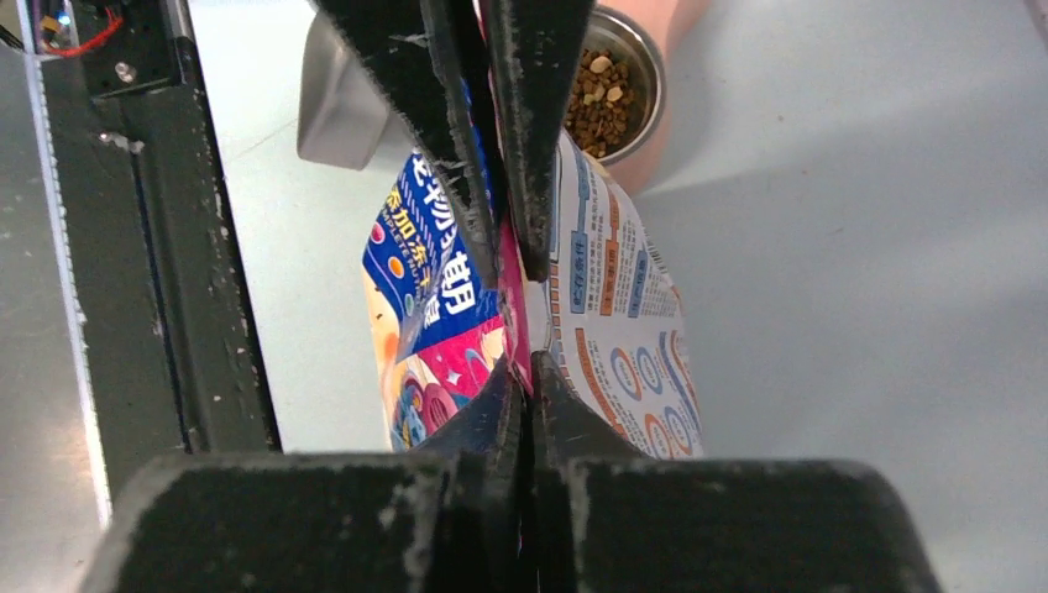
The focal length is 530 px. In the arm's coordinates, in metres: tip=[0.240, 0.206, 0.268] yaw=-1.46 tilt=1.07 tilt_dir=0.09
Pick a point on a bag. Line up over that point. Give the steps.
Bag: pixel (624, 315)
Spot straight below the gripper: (522, 382)
Error right in the picture ≈ 0.046 m
Error up in the picture ≈ 0.025 m
Picture right, in the arm's axes = (cos(yaw), sin(yaw)) = (cos(-1.46), sin(-1.46)) = (0.111, -0.994)
Picture up, in the arm's axes = (-sin(yaw), cos(yaw)) = (0.994, 0.111)
Move = error right × picture right + error up × picture up = 0.046 × (0.111, -0.994) + 0.025 × (0.994, 0.111) = (0.030, -0.043) m
New position = tip + move = (0.240, 0.206) + (0.030, -0.043) = (0.270, 0.163) m
Length of the move = √(0.030² + (-0.043)²) = 0.052 m
Already lined up (within 0.02 m)? 0.052 ≥ 0.02, so no
